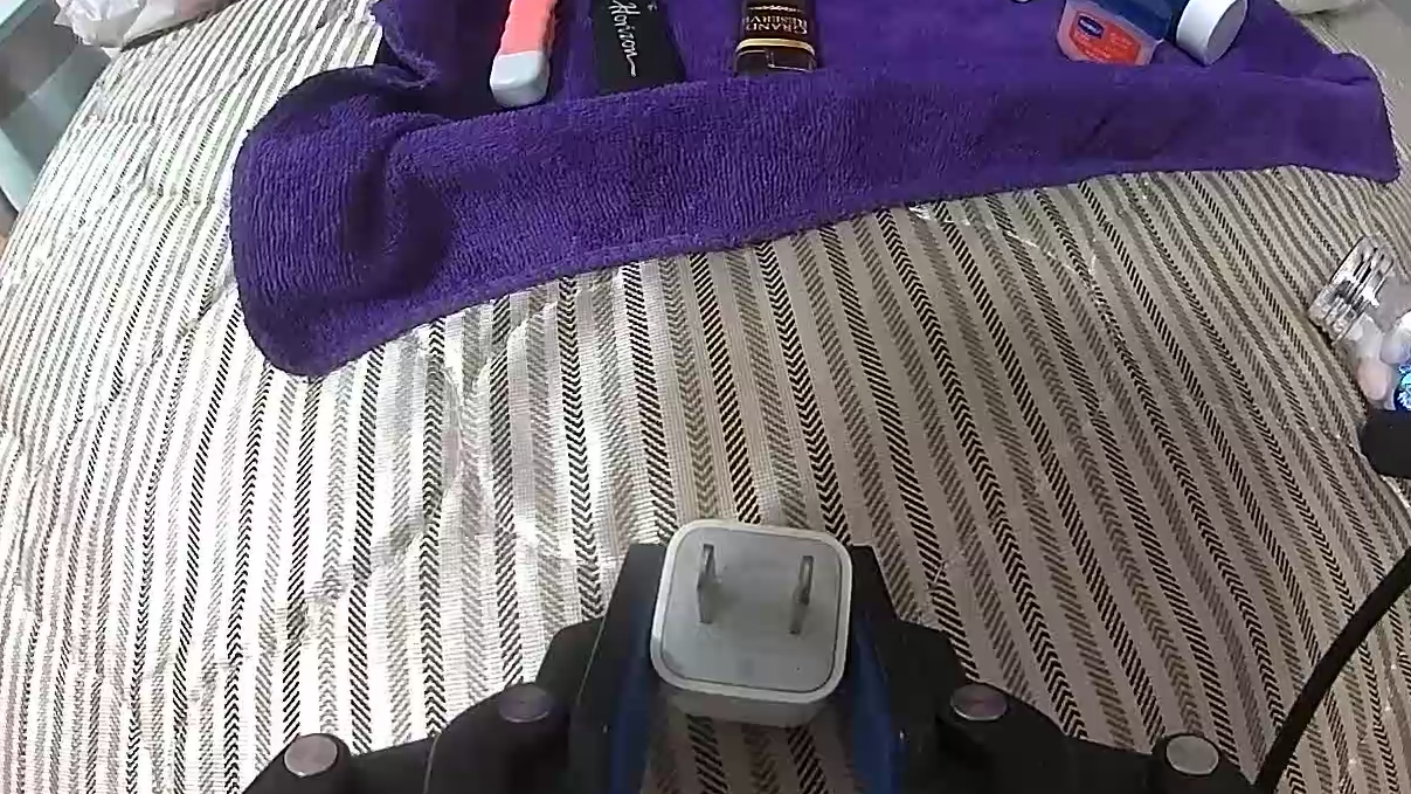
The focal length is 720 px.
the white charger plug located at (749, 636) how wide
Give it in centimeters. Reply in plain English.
The physical width of the white charger plug located at (749, 636) comes out to 2.8 centimeters.
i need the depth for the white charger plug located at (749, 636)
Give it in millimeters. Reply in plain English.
The distance from the camera to the white charger plug located at (749, 636) is 97 millimeters.
